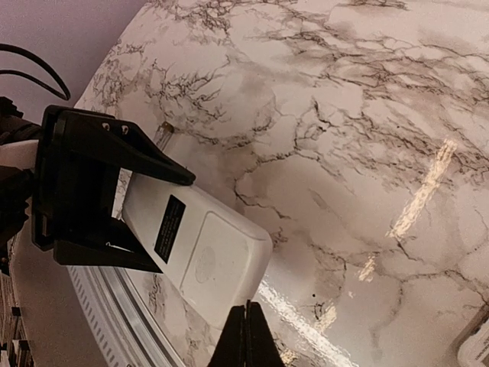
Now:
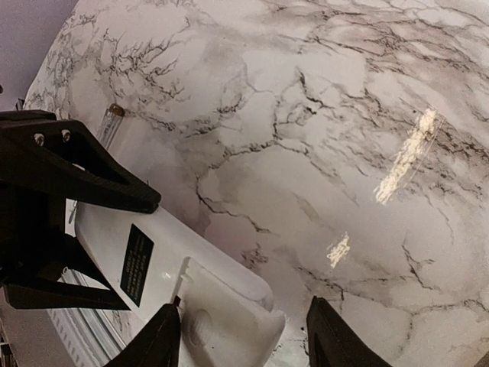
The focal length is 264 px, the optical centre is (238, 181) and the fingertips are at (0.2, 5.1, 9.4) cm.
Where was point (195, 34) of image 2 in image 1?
[235, 69]
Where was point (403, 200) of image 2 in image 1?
[390, 191]
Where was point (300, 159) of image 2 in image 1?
[313, 164]
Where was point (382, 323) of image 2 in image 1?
[377, 289]
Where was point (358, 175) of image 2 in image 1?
[356, 174]
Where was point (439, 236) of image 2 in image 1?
[419, 218]
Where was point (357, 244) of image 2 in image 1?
[356, 225]
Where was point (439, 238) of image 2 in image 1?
[419, 219]
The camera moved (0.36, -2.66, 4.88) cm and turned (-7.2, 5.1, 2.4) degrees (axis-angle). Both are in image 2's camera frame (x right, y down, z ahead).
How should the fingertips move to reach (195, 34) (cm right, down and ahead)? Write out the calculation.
Match in image 1: (235, 69)
Lens distortion: too large to triangulate
Depth by eye ≈ 19.1 cm
Right of the camera ≈ -3.5 cm
Down from the camera ≈ -12.1 cm
Offset = (right, down, depth) - fingertips = (-3.5, -12.1, 19.1) - (0.2, 5.1, 9.4) = (-3.7, -17.2, 9.7) cm
Between the fingers? no
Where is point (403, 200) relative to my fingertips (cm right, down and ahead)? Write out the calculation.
Match in image 1: (390, 191)
Lens distortion: significant, but it mostly cancels in the depth
Corrected for the turn = (390, 191) rotated by (7.2, -5.1, -2.4) degrees = (360, 152)
Parallax in y = 152 - 200 = -48 px
Pixels from centre = 152 - 181 = -29 px
Depth = (focal length · move down - pixels from centre · move ahead) / parallax = (264 · (-2.66) - (-29) · 4.88) / (-48) = (-702.24 - (-141.52)) / (-48) = -560.72 / (-48) = 11.7 cm
Right of the camera ≈ 8.5 cm
Down from the camera ≈ 1.0 cm
Offset = (right, down, depth) - fingertips = (8.5, 1.0, 11.7) - (0.2, 5.1, 9.4) = (8.3, -4.1, 2.3) cm
Between the fingers? no
